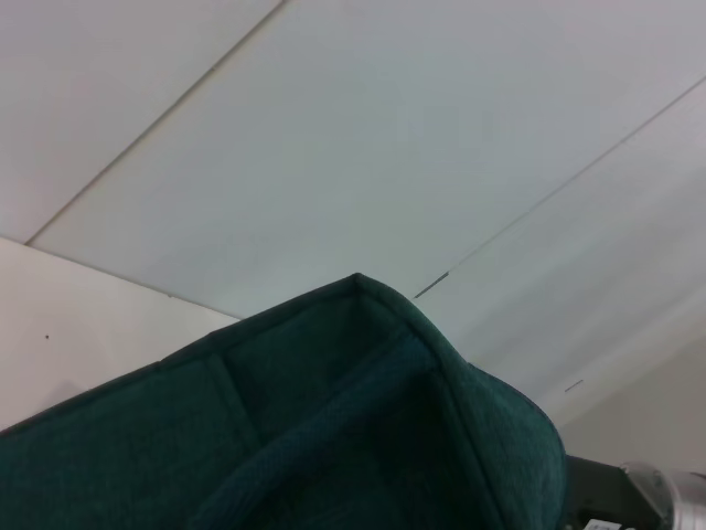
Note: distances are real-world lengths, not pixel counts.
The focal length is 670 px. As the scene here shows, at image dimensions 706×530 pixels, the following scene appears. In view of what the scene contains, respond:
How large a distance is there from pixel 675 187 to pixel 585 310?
25.5cm

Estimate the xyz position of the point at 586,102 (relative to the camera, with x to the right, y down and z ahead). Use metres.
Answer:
(0.192, -0.132, 0.541)

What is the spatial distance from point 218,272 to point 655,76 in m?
0.388

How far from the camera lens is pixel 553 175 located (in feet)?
2.000

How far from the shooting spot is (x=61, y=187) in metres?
0.380

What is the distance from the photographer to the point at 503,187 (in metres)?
0.588

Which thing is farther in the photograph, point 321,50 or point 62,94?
point 321,50

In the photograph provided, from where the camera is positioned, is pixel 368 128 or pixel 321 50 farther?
pixel 368 128

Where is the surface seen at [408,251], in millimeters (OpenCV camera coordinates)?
(56, -15, 606)

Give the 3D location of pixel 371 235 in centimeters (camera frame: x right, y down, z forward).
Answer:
(2.1, -2.7, 55.7)

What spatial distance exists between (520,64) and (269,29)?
19.6 cm

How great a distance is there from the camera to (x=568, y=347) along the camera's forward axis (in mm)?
1065

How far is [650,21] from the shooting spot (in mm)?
496

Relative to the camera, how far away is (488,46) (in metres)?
0.441

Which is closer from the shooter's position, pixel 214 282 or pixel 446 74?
pixel 446 74

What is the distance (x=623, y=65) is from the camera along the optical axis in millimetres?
525

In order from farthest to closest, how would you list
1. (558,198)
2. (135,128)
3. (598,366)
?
(598,366)
(558,198)
(135,128)

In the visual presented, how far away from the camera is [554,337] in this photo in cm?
99.2

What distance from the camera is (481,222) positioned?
2.039 feet

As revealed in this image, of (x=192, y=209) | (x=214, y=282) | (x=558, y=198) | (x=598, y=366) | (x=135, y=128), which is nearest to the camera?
(x=135, y=128)

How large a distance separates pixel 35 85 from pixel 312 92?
15.3 centimetres

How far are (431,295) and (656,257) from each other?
40.2cm

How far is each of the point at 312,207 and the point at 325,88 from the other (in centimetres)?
10.7
